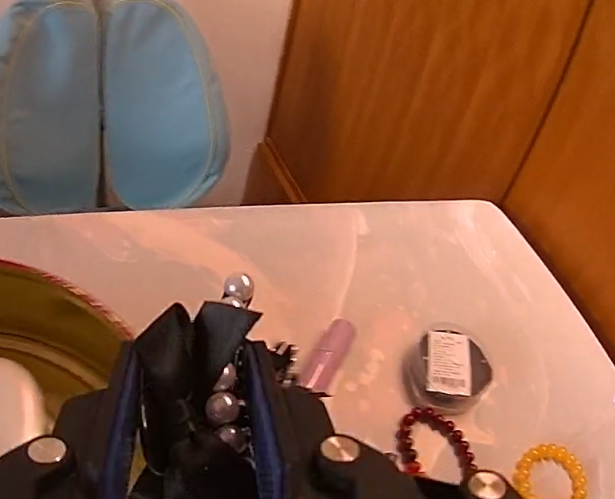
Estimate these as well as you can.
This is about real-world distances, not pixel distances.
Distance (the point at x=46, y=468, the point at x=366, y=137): 89.4 cm.
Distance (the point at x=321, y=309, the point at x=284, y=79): 92.2 cm.
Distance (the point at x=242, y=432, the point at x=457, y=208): 53.4 cm.
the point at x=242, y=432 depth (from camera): 11.2 cm.
